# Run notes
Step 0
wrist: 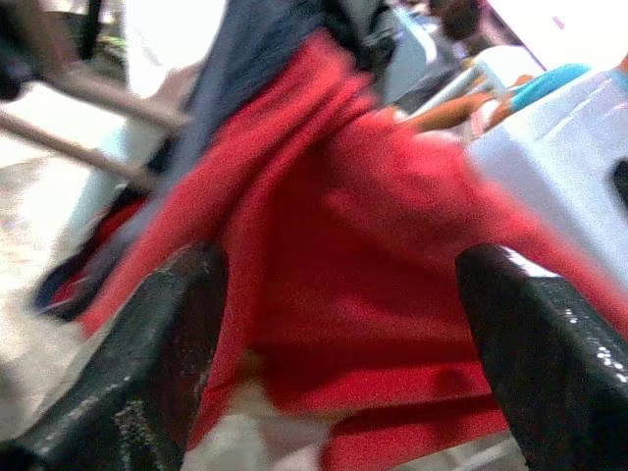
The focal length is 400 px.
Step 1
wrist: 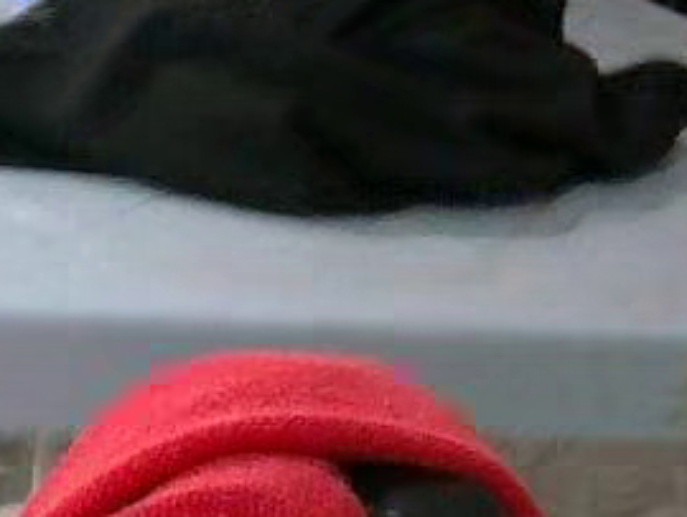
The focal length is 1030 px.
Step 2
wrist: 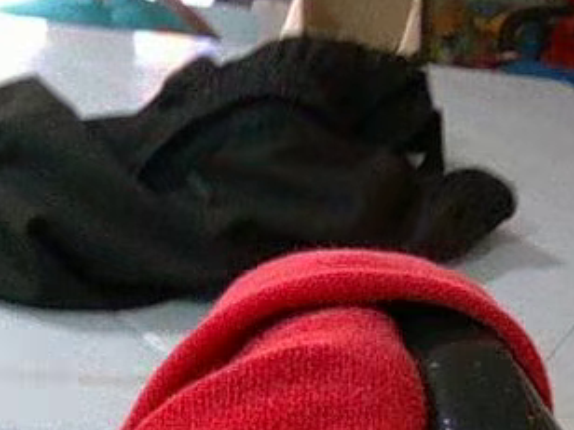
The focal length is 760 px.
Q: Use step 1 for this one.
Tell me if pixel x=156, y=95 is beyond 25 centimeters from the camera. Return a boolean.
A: true
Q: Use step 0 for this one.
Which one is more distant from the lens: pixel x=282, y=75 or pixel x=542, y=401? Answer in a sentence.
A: Of the two, pixel x=282, y=75 and pixel x=542, y=401, the farther is pixel x=282, y=75.
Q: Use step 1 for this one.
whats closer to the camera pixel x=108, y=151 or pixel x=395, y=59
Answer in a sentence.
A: From the camera's viewpoint, the closer of pixel x=108, y=151 and pixel x=395, y=59 is pixel x=108, y=151.
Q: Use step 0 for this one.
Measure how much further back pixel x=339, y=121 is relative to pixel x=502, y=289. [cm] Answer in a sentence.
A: The depth offset of pixel x=339, y=121 relative to pixel x=502, y=289 is 3.3 centimeters.
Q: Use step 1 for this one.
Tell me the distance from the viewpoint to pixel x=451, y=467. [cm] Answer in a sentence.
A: The estimated depth of pixel x=451, y=467 from the camera is 7.6 centimeters.
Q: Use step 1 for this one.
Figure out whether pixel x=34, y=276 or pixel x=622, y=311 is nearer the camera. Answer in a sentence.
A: Between pixel x=34, y=276 and pixel x=622, y=311, the nearer to the camera turns out to be pixel x=34, y=276.
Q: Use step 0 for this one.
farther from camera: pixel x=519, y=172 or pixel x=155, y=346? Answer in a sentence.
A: Of the two, pixel x=519, y=172 and pixel x=155, y=346, the farther is pixel x=519, y=172.
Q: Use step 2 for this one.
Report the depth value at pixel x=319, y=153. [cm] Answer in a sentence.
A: The estimated depth of pixel x=319, y=153 from the camera is 38.0 centimeters.
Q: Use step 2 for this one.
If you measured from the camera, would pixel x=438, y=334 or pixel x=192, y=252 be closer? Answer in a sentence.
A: Between pixel x=438, y=334 and pixel x=192, y=252, the one that comes first in depth is pixel x=438, y=334.
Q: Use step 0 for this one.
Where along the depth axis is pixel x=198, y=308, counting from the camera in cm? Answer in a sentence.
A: The distance from the camera to pixel x=198, y=308 is 7.7 centimeters.
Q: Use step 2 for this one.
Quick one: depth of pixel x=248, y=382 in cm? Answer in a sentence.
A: Relative to the camera, pixel x=248, y=382 sits at a depth of 6.4 centimeters.
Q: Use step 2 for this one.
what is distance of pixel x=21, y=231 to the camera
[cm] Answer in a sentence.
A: The distance between the lens and pixel x=21, y=231 is 29.8 centimeters.
